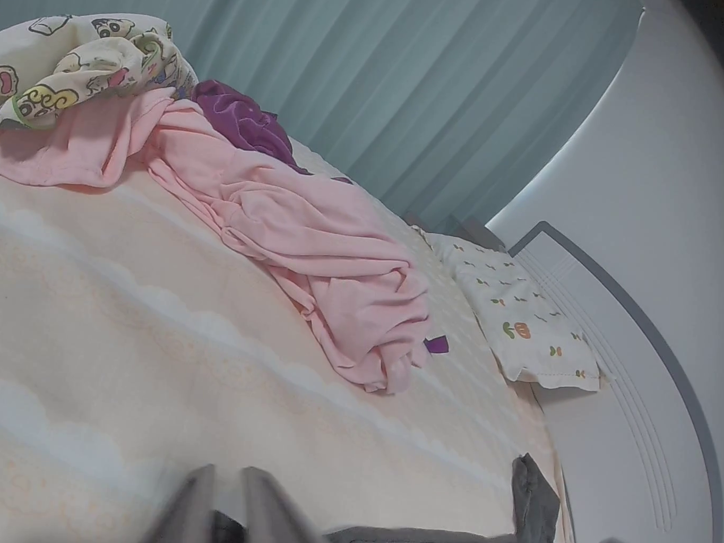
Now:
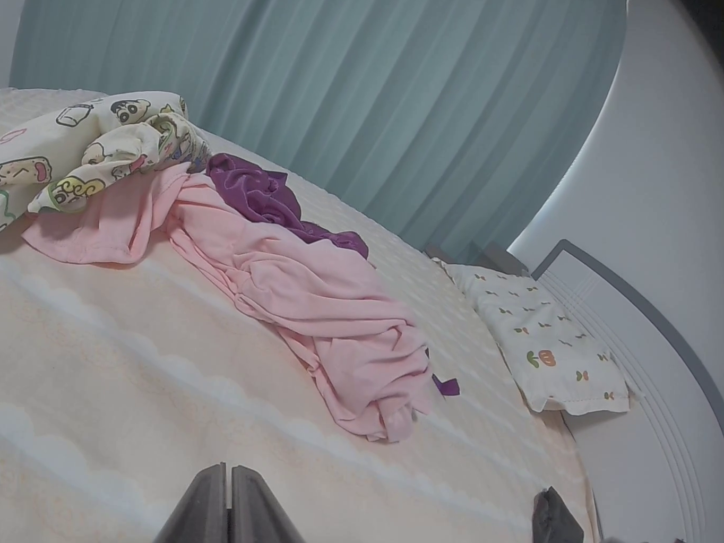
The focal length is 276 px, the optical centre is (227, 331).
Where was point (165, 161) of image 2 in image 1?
[147, 84]
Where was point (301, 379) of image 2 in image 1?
[295, 322]
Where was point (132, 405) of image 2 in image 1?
[103, 341]
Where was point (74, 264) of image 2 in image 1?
[37, 186]
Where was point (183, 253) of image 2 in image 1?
[163, 183]
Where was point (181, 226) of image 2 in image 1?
[161, 155]
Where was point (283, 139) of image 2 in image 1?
[269, 92]
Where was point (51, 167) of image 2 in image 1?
[18, 78]
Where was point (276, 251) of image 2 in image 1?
[270, 181]
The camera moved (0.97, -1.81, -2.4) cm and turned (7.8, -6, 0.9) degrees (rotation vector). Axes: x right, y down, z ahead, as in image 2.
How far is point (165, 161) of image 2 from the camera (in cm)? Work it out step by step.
Same point in image 1: (147, 84)
Lens distortion: too large to triangulate
Depth by eye ≈ 22.8 cm
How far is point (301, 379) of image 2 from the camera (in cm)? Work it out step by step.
Same point in image 1: (295, 322)
Lens distortion: small
With the camera's turn undone = (295, 322) rotated by (-7.8, 6, -0.9) degrees = (327, 359)
Disparity in x = 327 - 301 = 26 px
Pixels from centre = 327 - 227 = 100 px
Depth = (focal length * move right - pixels from centre * move ahead) / disparity = (276 * 0.97 - 100 * (-2.4)) / 26 = (267.72 - (-240)) / 26 = 507.72 / 26 = 19.5 cm
